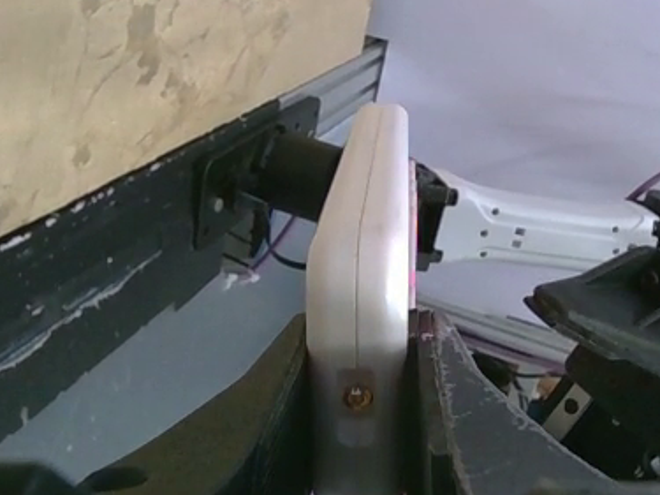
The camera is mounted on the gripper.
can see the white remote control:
yes
